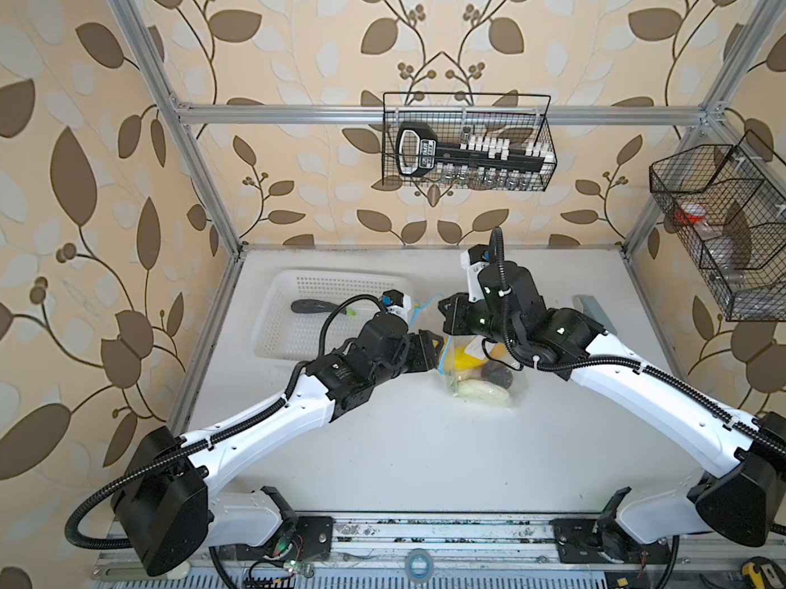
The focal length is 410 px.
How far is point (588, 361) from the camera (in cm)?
49.5
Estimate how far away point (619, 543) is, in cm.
64.8
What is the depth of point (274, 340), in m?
0.988
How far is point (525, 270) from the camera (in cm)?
54.6
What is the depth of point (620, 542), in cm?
64.9
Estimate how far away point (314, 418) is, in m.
0.533
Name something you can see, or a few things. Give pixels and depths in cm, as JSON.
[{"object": "white radish toy", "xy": [490, 393], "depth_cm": 88.0}]
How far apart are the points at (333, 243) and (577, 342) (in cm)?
88.6
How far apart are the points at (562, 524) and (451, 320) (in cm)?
46.0
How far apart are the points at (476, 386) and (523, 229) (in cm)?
54.4
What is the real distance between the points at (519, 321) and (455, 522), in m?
0.466
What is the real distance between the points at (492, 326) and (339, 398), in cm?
24.0
